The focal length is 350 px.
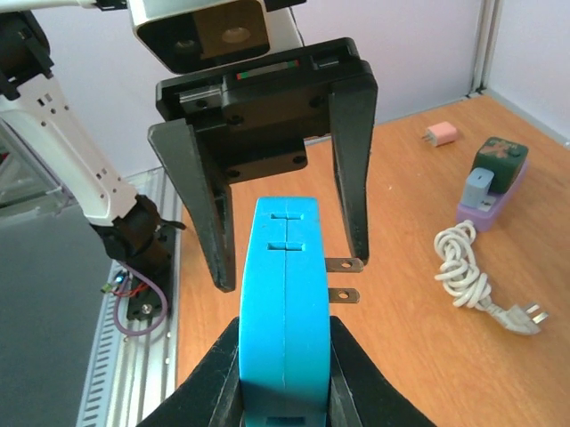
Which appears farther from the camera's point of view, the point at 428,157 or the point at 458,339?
the point at 428,157

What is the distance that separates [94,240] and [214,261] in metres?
0.651

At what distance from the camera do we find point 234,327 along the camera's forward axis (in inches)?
3.25

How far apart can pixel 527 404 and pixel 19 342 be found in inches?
27.76

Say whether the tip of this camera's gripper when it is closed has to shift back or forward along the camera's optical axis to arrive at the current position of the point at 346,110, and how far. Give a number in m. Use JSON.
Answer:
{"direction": "forward", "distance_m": 0.056}

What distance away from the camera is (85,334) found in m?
0.540

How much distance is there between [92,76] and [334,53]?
66.8 cm

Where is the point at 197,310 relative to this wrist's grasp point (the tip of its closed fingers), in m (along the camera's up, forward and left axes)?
(-0.118, 0.434, 0.130)

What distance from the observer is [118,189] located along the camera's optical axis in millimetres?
480

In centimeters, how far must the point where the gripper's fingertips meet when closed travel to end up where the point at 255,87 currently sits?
11.1

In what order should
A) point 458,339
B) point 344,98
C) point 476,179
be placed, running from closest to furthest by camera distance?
point 344,98 → point 458,339 → point 476,179

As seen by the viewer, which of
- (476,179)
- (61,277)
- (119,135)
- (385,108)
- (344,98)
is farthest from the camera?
(385,108)

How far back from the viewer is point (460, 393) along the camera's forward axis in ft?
1.238

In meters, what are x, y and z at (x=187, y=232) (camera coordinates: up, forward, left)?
(-0.041, 0.659, 0.179)

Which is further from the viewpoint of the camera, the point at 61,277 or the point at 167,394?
the point at 61,277

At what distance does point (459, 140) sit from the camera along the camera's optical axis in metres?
0.676

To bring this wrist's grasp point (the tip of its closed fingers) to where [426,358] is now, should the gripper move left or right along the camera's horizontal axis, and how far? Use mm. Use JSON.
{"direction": "right", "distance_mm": 169}

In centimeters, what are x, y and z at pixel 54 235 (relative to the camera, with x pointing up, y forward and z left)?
(-5.2, 74.2, 48.7)

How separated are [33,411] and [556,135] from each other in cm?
94.6

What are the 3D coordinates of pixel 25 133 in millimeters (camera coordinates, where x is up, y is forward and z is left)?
(86, 388, 288)

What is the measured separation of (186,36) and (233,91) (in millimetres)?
38

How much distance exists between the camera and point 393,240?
1.783 feet

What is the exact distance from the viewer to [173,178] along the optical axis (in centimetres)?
15.5

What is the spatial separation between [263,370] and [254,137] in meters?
0.139

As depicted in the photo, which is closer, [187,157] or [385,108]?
[187,157]

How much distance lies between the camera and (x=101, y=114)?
72.6cm

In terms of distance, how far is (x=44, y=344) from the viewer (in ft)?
1.781
